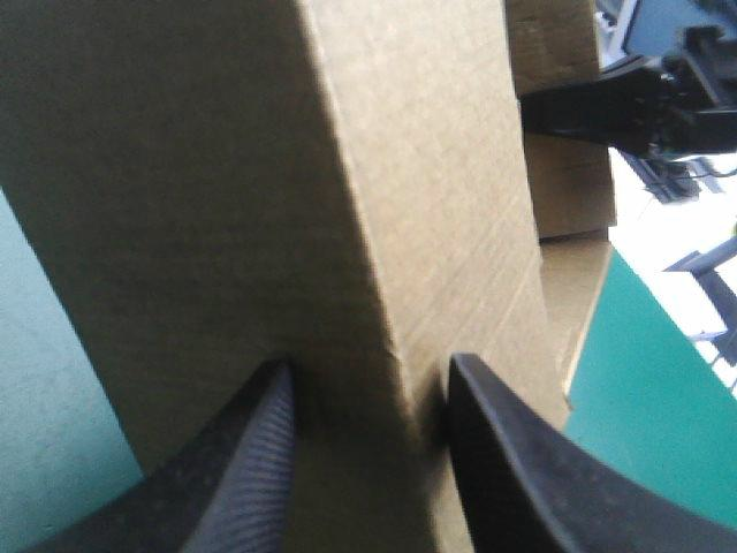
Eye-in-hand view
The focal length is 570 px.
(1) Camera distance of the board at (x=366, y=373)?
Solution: About 4.3in from the camera.
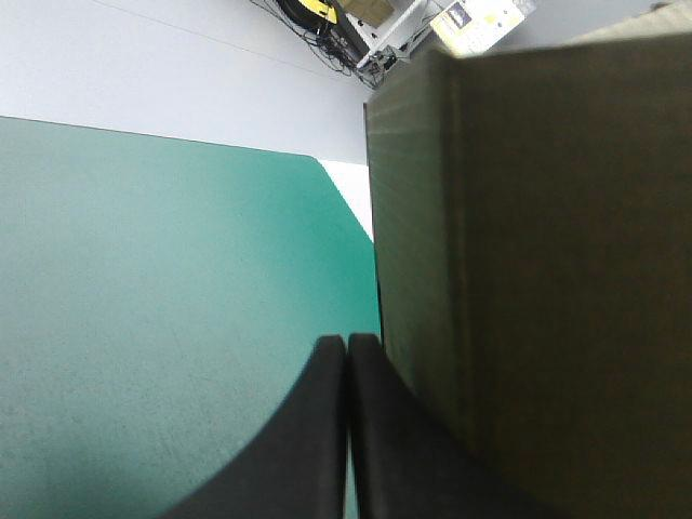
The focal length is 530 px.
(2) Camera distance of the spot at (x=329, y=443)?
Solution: About 3.0in from the camera.
